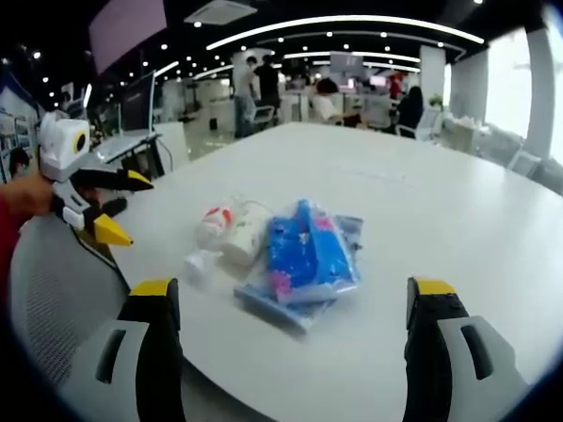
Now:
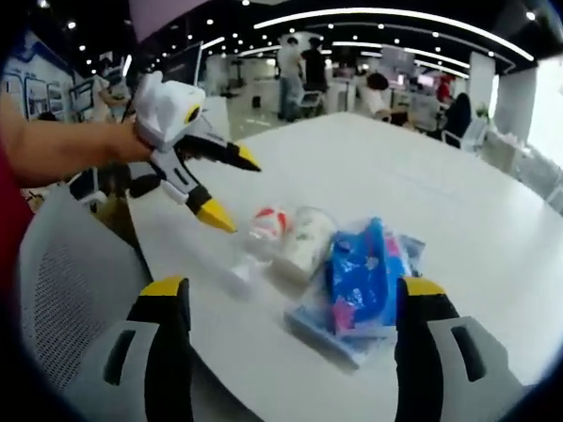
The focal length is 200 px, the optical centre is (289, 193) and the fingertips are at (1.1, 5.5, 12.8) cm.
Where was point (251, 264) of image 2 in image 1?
[205, 256]
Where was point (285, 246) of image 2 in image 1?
[228, 233]
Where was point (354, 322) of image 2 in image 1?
[292, 288]
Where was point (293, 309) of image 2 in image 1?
[241, 287]
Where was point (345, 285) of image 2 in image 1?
[282, 259]
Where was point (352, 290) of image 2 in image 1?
[288, 263]
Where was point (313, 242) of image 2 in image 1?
[250, 227]
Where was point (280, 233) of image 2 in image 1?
[224, 225]
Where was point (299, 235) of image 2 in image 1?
[239, 223]
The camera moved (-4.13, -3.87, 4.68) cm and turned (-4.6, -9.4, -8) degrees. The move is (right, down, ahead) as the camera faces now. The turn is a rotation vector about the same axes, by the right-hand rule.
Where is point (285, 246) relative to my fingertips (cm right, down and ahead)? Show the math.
Match in image 1: (228, 233)
Lens distortion: small
With the camera's turn undone = (228, 233) rotated by (4.6, 9.4, 8) degrees = (259, 209)
Disparity in y = 209 - 246 = -37 px
Pixels from centre = 209 - 193 = 16 px
Depth = (focal length * move down - pixels from centre * move ahead) / disparity = (200 * (-3.87) - 16 * 4.68) / (-37) = (-774 - 74.88) / (-37) = -848.88 / (-37) = 22.9 cm
Right of the camera = (x - centre x) * depth / focal length = (285 - 289) * 22.9 / 200 = -0.5 cm
Down from the camera = (y - centre y) * depth / focal length = (246 - 193) * 22.9 / 200 = 6.1 cm
Offset = (right, down, depth) - fingertips = (-0.5, 6.1, 22.9) - (1.1, 5.5, 12.8) = (-1.6, 0.6, 10.1) cm
Between the fingers? no
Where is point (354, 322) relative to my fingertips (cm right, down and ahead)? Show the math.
Match in image 1: (292, 288)
Lens distortion: too large to triangulate
Estimated depth: about 15.8 cm
Right of the camera: about 6.3 cm
Down from the camera: about 12.6 cm
Offset = (right, down, depth) - fingertips = (6.3, 12.6, 15.8) - (1.1, 5.5, 12.8) = (5.2, 7.1, 3.0) cm
Between the fingers? no
